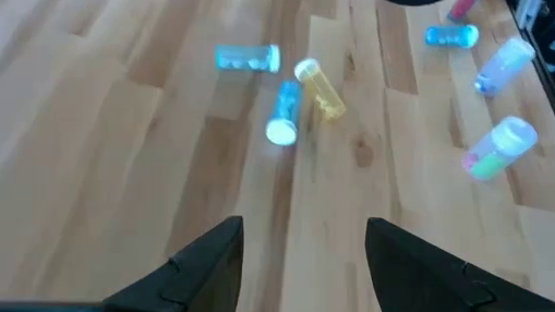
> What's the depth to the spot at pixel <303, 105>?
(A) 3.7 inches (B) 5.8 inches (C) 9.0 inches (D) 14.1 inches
D
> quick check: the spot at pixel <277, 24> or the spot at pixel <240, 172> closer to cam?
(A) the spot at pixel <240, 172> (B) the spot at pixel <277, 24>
A
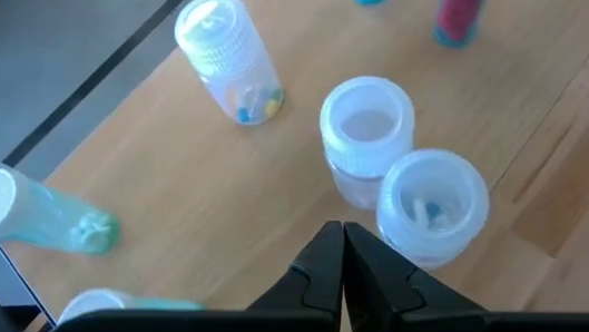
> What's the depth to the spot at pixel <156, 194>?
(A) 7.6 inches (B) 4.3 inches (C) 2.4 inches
A
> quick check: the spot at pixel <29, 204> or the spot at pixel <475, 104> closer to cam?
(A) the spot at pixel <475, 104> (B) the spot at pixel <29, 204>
B
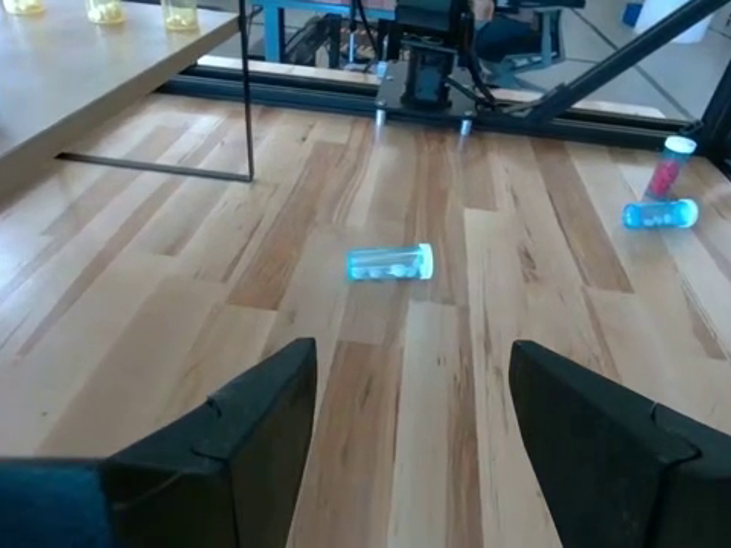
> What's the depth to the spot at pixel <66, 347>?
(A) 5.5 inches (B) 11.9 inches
B
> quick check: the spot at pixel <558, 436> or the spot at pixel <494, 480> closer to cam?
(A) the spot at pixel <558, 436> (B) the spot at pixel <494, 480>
A
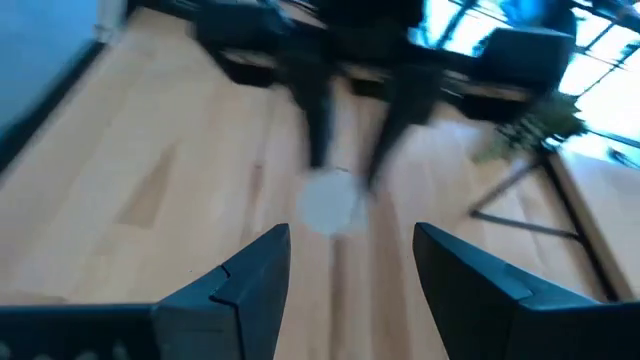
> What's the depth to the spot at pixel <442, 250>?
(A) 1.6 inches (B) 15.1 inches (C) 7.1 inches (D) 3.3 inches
D
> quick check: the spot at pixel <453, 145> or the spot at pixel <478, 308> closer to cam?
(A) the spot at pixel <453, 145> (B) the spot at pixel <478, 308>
B
